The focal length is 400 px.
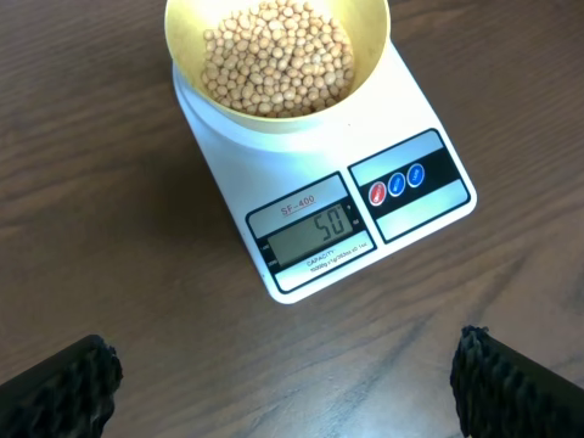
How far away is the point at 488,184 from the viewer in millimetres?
281

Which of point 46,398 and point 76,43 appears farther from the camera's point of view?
point 76,43

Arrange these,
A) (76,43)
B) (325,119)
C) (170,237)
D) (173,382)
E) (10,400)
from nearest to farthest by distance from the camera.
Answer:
(10,400) → (325,119) → (173,382) → (170,237) → (76,43)

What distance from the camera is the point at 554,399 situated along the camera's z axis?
0.07 m

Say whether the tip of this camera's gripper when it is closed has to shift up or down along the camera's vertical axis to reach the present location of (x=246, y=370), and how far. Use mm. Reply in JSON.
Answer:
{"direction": "down", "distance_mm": 60}

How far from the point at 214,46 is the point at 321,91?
0.238ft

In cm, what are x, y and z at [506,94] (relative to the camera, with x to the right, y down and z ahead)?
(16.2, -9.4, 29.8)

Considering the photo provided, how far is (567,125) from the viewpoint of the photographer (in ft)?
0.97

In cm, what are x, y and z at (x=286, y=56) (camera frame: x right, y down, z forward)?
(-0.3, -9.8, 23.9)

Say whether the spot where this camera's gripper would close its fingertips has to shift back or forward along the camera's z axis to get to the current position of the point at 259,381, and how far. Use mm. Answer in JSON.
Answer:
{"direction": "forward", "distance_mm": 149}

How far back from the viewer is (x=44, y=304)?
248mm

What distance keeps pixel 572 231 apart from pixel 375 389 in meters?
0.18

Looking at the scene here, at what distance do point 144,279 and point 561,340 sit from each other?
0.28 m

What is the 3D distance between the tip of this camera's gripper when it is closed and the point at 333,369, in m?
0.17

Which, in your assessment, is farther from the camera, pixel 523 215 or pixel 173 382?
pixel 523 215

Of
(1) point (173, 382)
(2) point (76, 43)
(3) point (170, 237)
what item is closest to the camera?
(1) point (173, 382)

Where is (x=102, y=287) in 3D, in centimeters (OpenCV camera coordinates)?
(-12.2, 4.4, 25.3)

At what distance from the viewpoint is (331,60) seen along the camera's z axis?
24.1 cm

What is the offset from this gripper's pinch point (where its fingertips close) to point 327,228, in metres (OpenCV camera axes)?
(0.024, -0.028, 0.155)

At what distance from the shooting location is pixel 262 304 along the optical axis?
25.5cm

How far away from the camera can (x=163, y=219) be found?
26.5 cm

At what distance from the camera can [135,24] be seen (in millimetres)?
298

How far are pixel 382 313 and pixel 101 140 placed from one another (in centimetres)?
22.6

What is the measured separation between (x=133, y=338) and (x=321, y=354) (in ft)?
0.39

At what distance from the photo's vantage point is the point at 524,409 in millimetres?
73

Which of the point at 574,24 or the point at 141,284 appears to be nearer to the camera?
the point at 141,284

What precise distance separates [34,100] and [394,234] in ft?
0.89
